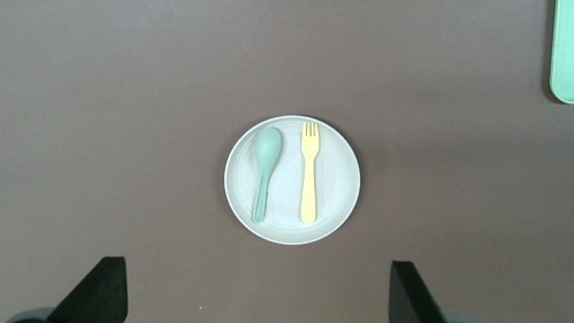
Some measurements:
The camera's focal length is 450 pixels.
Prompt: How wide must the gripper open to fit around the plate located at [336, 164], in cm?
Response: Maybe 19.9 cm.

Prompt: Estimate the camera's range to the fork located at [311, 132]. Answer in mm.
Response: Looks like 655 mm.

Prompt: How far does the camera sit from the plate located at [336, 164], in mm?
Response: Estimated at 669 mm.

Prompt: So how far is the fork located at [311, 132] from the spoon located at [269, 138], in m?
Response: My estimate is 0.061 m.

